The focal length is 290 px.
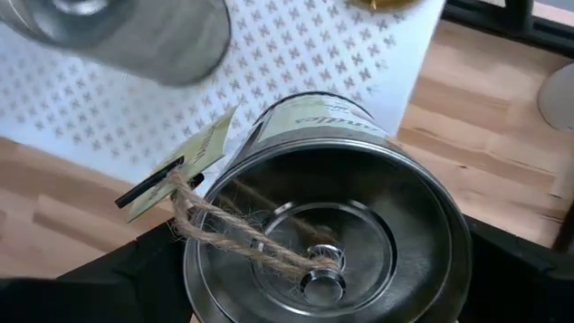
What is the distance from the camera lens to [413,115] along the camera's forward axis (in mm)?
329

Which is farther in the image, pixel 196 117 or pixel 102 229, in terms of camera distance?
pixel 102 229

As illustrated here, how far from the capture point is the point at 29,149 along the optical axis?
40.4 cm

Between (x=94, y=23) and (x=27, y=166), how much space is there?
1.322 feet

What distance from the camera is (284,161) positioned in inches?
2.89

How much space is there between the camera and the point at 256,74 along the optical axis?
19.6 centimetres

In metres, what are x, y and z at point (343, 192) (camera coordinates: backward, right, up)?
(-0.077, 0.015, -0.008)

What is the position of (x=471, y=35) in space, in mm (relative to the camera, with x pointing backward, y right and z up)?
(-313, 200, 137)

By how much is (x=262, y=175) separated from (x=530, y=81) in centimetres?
36.7

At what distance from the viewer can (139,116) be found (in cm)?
20.9

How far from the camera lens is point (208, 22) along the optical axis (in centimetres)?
16.6

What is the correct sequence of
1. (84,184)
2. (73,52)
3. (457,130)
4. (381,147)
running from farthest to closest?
(84,184)
(457,130)
(73,52)
(381,147)

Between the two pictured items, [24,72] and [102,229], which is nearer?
[24,72]

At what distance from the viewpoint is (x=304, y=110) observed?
101 millimetres

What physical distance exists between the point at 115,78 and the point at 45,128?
69 millimetres

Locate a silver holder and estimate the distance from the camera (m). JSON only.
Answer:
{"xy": [329, 235], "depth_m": 0.079}

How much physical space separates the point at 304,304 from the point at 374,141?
52 millimetres

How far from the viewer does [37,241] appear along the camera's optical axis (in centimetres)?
41.3
